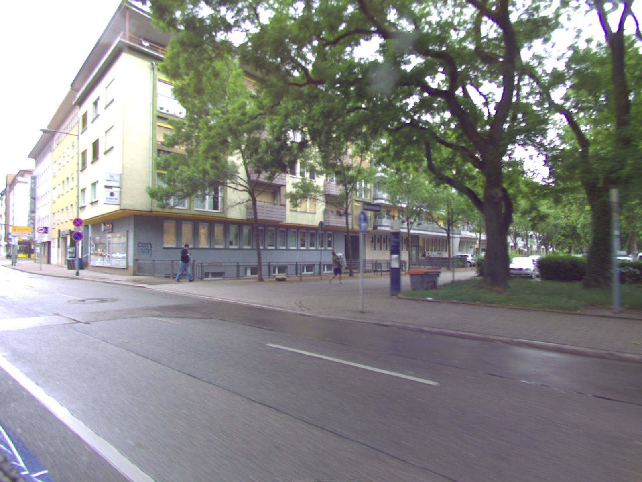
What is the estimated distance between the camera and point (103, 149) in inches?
1038

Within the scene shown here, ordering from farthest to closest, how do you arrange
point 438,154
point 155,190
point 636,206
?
1. point 438,154
2. point 155,190
3. point 636,206

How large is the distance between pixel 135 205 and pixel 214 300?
517 inches

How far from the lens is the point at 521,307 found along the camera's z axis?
33.4 ft

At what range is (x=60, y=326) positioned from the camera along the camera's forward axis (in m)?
8.17

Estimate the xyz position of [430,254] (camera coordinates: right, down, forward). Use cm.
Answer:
(1558, 192, 5680)

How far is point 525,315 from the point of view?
9264 millimetres

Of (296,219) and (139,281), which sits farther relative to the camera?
(296,219)

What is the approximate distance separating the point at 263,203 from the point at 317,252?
9.17 meters

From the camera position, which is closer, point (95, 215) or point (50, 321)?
point (50, 321)

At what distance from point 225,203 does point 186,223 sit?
2942 millimetres

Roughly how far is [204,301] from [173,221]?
14.7 m

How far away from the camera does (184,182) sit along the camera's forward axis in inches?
676

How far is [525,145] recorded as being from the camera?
1806 cm

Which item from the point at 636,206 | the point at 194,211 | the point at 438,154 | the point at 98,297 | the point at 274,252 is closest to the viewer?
the point at 636,206

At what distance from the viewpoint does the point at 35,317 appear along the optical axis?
30.8 feet

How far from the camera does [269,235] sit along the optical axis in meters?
33.4

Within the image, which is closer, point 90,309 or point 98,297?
point 90,309

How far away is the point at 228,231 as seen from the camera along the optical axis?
29836 millimetres

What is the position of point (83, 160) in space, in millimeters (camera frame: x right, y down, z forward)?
(-18647, -6134, 31579)

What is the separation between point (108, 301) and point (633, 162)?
15.3 metres

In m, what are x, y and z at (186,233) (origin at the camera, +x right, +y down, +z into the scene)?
(-9.11, -0.46, 27.19)

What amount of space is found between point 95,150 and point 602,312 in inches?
1217
